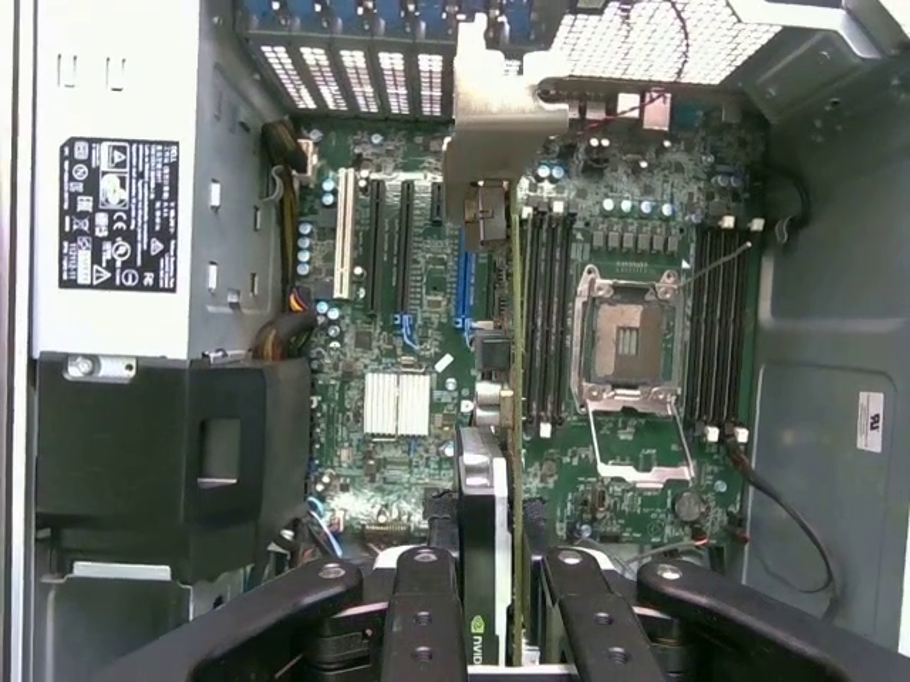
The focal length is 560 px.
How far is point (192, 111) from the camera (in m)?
0.236
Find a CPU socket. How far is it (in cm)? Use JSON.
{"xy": [626, 341], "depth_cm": 38.8}
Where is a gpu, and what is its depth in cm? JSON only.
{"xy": [481, 499], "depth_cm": 13.0}
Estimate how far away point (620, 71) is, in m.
0.338
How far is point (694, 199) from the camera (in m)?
0.388
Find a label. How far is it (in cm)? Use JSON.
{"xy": [120, 215], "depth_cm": 23.5}
